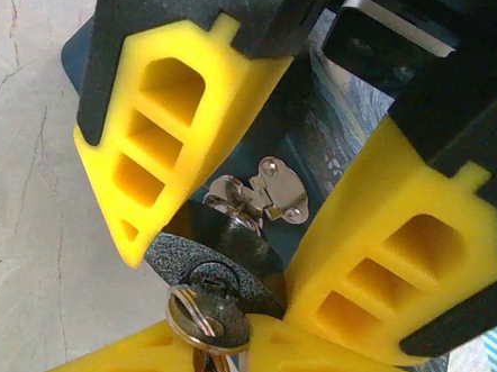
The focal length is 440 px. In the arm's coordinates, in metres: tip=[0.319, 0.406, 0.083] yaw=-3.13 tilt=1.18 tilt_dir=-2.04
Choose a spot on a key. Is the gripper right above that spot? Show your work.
Key: at (196, 317)
Going straight down, the gripper lands at: (219, 341)
Offset right in the image ≈ -0.015 m
Offset up in the image ≈ 0.002 m
Image right, in the arm's axes = (cos(yaw), sin(yaw)) = (cos(-3.13), sin(-3.13)) = (-1.000, -0.012)
Image up, in the arm's axes = (-sin(yaw), cos(yaw)) = (0.012, -1.000)
Move = offset right · image right + offset up · image up = -0.015 · (-1.000, -0.012) + 0.002 · (0.012, -1.000) = (0.015, -0.002) m
New position = tip + move = (0.319, 0.406) + (0.015, -0.002) = (0.334, 0.404) m
Distance to move = √(0.015² + (-0.002)²) = 0.015 m
Lined up (within 0.02 m)? 0.015 < 0.02, so yes
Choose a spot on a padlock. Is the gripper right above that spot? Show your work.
Padlock: at (196, 254)
Going straight down, the gripper lands at: (219, 341)
Offset right in the image ≈ -0.014 m
Offset up in the image ≈ 0.014 m
Image right, in the arm's axes = (cos(yaw), sin(yaw)) = (cos(-3.13), sin(-3.13)) = (-1.000, -0.012)
Image up, in the arm's axes = (-sin(yaw), cos(yaw)) = (0.012, -1.000)
Move = offset right · image right + offset up · image up = -0.014 · (-1.000, -0.012) + 0.014 · (0.012, -1.000) = (0.014, -0.014) m
New position = tip + move = (0.319, 0.406) + (0.014, -0.014) = (0.333, 0.392) m
Distance to move = √(0.014² + (-0.014)²) = 0.01980 m
Lined up (within 0.02 m)? 0.01980 < 0.02, so yes
